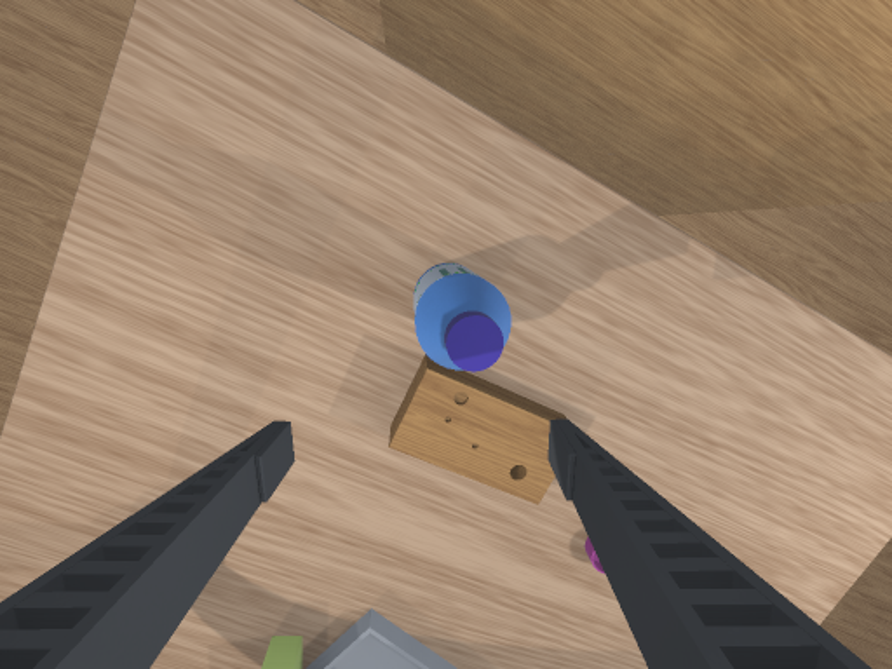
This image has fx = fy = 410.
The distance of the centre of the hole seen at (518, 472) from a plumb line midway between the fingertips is 16 cm.
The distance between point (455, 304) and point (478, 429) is 15 cm.
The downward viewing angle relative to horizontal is 75 degrees.
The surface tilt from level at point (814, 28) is 90 degrees.
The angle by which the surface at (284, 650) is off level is 90 degrees.
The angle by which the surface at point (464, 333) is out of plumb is 89 degrees.
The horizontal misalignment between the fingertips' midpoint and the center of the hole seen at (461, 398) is 7 cm.
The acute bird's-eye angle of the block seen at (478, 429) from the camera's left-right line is 26 degrees.
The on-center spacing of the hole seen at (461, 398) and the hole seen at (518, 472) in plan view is 9 cm.
